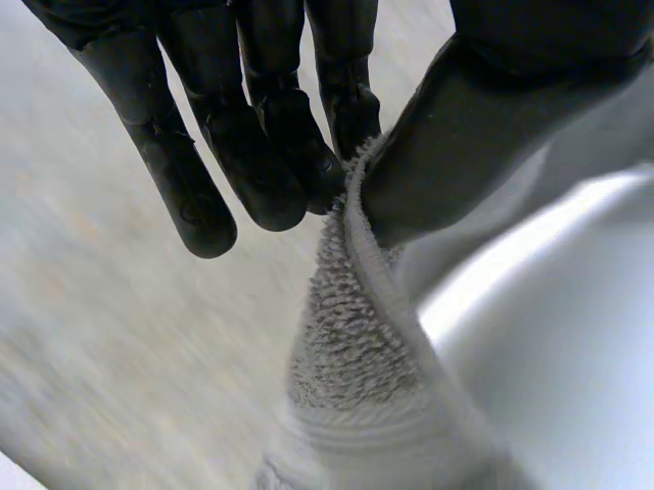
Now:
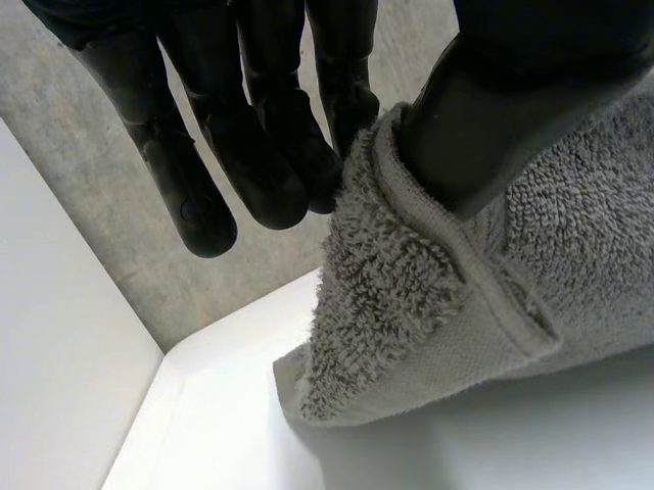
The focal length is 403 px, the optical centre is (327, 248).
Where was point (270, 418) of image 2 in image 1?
out of view
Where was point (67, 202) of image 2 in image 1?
[18, 450]
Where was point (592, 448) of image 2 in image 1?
out of view
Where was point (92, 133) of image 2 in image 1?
[33, 364]
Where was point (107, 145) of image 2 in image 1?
[54, 371]
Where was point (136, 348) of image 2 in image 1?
out of view
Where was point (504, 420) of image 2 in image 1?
out of view
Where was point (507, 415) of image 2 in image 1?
out of view
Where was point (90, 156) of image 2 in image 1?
[36, 390]
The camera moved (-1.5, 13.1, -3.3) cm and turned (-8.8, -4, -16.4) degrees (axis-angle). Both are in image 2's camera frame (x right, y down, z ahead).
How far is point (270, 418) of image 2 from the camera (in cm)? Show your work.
Same point in image 1: out of view, so can't triangulate
Depth ≈ 37.3 cm
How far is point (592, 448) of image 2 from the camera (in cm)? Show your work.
Same point in image 1: out of view, so can't triangulate
Depth ≈ 21.8 cm
